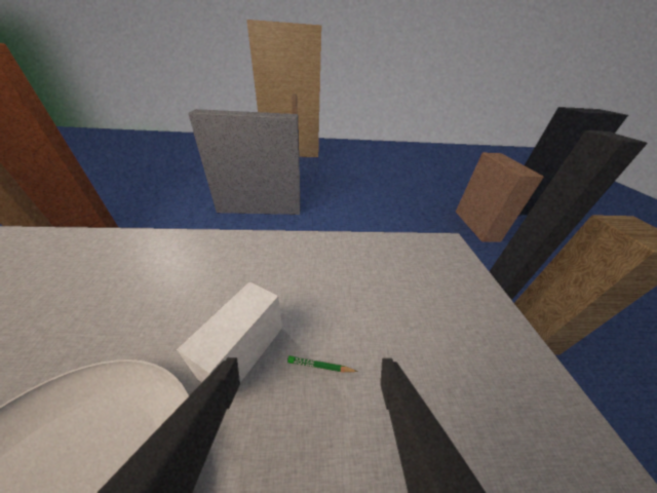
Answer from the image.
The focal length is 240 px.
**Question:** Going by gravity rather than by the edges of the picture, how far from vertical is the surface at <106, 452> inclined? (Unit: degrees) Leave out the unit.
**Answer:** 90

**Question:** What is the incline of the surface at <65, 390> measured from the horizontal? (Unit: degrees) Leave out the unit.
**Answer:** 26

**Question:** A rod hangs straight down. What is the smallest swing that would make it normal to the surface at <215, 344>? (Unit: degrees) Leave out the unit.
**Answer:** 0

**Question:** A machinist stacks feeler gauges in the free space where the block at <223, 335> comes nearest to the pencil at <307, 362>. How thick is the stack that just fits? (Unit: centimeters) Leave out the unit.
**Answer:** 3.4

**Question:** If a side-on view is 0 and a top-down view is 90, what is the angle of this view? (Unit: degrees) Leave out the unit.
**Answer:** 39

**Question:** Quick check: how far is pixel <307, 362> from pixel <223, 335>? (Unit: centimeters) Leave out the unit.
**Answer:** 11.2

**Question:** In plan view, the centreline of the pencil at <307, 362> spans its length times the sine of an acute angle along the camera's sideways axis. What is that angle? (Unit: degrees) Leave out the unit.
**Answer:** 84

